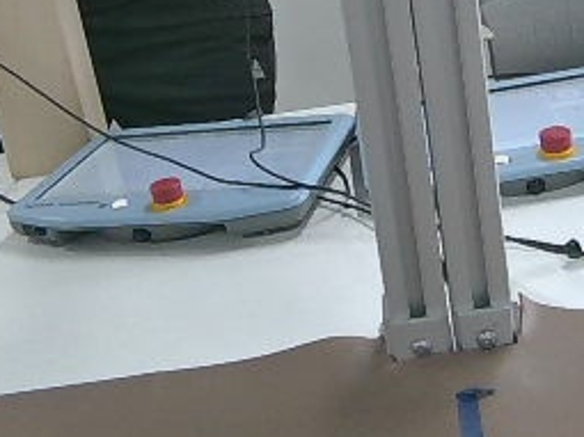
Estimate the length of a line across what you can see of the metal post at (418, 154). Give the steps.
Real span: about 6.1 cm
Endpoints: (365, 161), (492, 145)
Span in pixels = sqrt((492 - 365)^2 + (161 - 145)^2) = 128 px
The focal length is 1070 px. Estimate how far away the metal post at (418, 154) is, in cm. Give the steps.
Distance = focal length * real span / span in pixels = 1070 * 6.1 / 128 = 51.0 cm
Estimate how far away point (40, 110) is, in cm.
116.0
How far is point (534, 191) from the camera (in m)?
0.935
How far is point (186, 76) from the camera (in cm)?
146.4
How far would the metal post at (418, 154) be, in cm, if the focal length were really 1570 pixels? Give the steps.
Distance = focal length * real span / span in pixels = 1570 * 6.1 / 128 = 74.8 cm
